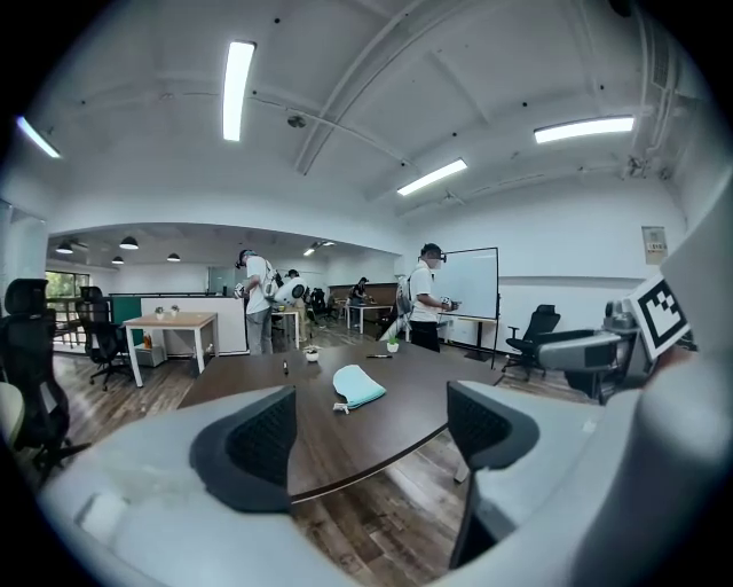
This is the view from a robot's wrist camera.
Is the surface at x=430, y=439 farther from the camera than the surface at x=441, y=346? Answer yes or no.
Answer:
no
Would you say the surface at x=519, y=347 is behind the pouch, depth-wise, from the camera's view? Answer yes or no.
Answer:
yes
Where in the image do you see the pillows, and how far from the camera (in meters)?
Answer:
not in the image
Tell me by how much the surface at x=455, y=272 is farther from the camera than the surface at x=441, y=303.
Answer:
0.60 metres
